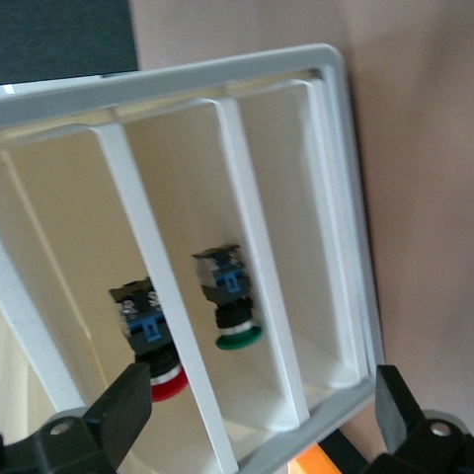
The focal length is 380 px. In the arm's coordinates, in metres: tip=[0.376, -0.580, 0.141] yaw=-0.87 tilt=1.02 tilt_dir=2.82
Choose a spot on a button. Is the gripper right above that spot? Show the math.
Button: at (153, 346)
Spot straight below the gripper: (461, 264)
Gap right in the picture ≈ -0.101 m
Gap up in the picture ≈ -0.048 m
Picture right, in the arm's axes = (cos(yaw), sin(yaw)) = (cos(-0.87), sin(-0.87)) = (0.645, -0.764)
Picture up, in the arm's axes = (-sin(yaw), cos(yaw)) = (0.764, 0.645)
Move = gap right × picture right + gap up × picture up = -0.101 × (0.645, -0.764) + (-0.048) × (0.764, 0.645) = (-0.102, 0.046) m
Goal = tip + move = (0.376, -0.580) + (-0.102, 0.046) = (0.274, -0.534) m
Length of the move = √((-0.102)² + 0.046²) = 0.112 m
Lined up (within 0.02 m)? 0.112 ≥ 0.02, so no
